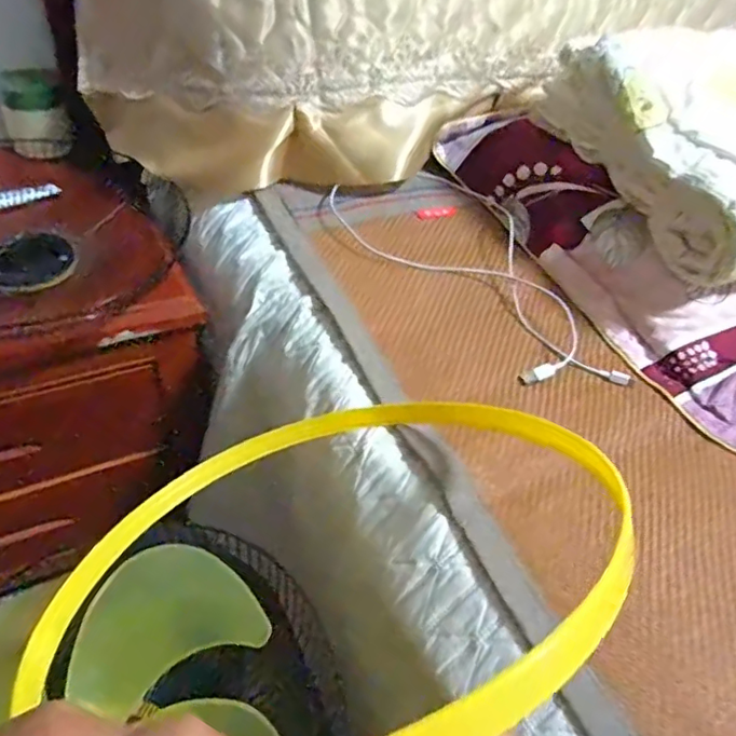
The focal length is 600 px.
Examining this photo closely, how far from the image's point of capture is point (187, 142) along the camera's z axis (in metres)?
0.685

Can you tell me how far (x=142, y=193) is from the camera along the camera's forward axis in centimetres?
72.9

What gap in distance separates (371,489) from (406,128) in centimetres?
41.4

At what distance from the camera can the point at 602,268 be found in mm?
618

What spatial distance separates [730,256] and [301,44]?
18.05 inches

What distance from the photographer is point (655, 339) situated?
0.576 metres

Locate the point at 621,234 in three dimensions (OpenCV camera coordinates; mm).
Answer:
(266, -140, 630)

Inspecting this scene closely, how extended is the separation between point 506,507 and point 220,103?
20.16 inches

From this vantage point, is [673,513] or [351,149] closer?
[673,513]

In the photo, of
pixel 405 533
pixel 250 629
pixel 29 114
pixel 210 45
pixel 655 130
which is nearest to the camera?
pixel 250 629

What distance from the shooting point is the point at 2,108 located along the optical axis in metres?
0.776

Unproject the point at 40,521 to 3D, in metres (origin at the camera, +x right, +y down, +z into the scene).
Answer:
(-0.411, 0.193, 0.752)

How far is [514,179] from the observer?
0.706 m

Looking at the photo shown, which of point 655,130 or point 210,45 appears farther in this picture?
point 210,45

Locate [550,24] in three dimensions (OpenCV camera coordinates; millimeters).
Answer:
(219, -412, 717)

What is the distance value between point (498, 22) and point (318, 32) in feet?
0.711

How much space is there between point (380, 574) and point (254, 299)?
30.4 cm

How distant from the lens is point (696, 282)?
0.583 meters

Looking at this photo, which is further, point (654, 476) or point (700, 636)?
point (654, 476)

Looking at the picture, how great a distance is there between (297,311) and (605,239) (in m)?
0.328

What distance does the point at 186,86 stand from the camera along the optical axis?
2.142 feet

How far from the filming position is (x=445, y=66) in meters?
0.670

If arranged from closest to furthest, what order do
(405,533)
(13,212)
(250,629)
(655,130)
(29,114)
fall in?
(250,629) → (405,533) → (655,130) → (13,212) → (29,114)
